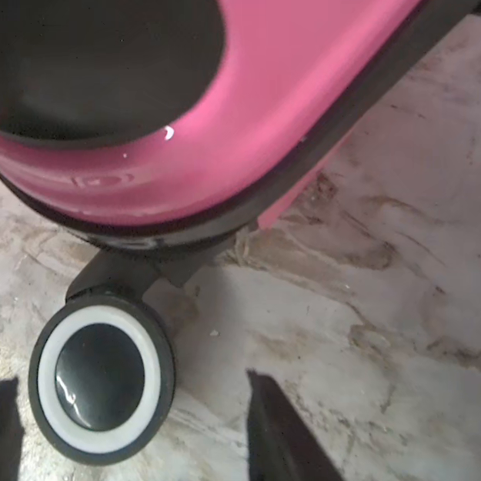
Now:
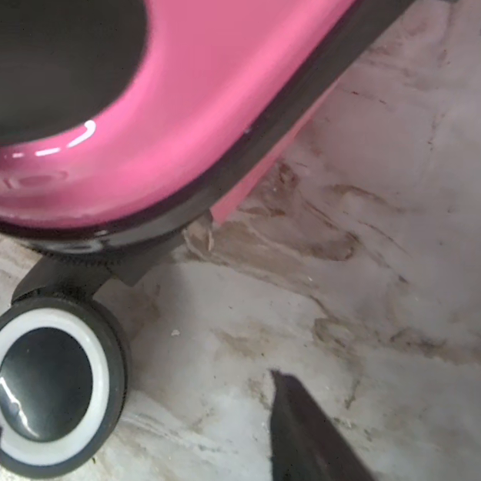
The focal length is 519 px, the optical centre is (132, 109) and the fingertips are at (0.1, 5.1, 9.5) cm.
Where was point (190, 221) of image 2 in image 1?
[242, 224]
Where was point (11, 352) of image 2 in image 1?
[68, 345]
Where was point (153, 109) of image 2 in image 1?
[215, 120]
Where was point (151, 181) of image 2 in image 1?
[211, 184]
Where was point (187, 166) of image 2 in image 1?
[242, 172]
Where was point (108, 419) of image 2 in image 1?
[160, 412]
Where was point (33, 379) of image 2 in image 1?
[88, 371]
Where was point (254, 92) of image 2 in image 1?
[305, 107]
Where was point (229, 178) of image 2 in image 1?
[279, 185]
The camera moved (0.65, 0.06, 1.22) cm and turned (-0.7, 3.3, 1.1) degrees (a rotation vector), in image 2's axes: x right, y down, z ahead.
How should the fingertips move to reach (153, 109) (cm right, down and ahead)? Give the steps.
In image 1: (215, 120)
Lens distortion: small
Without the rotation = (215, 120) rotated by (0.7, -3.3, -1.1) degrees = (185, 112)
Disparity in x = 185 - 153 = 32 px
Pixels from centre = 185 - 132 = 53 px
Depth = (focal length * move right - pixels from centre * move ahead) / disparity = (519 * 0.65 - 53 * 1.22) / 32 = (337.35 - 64.66) / 32 = 272.69 / 32 = 8.5 cm
Right of the camera = (x - centre x) * depth / focal length = (153 - 132) * 8.5 / 519 = 0.3 cm
Down from the camera = (y - centre y) * depth / focal length = (109 - 109) * 8.5 / 519 = 0.0 cm
Offset = (right, down, depth) - fingertips = (0.3, 0.0, 8.5) - (0.1, 5.1, 9.5) = (0.2, -5.1, -1.0) cm
Would closing now pinch that exact spot? no
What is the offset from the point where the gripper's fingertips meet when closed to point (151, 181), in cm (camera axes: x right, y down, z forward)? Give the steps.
In image 1: (211, 184)
Lens distortion: small
Without the rotation = (211, 184) rotated by (0.7, -3.3, -1.1) degrees = (182, 176)
Disparity in x = 182 - 151 = 31 px
Pixels from centre = 182 - 132 = 50 px
Depth = (focal length * move right - pixels from centre * move ahead) / disparity = (519 * 0.65 - 50 * 1.22) / 31 = (337.35 - 61) / 31 = 276.35 / 31 = 8.9 cm
Right of the camera = (x - centre x) * depth / focal length = (151 - 132) * 8.9 / 519 = 0.3 cm
Down from the camera = (y - centre y) * depth / focal length = (181 - 109) * 8.9 / 519 = 1.2 cm
Offset = (right, down, depth) - fingertips = (0.3, 1.2, 8.9) - (0.1, 5.1, 9.5) = (0.2, -3.9, -0.6) cm
Would closing now pinch that exact spot? no
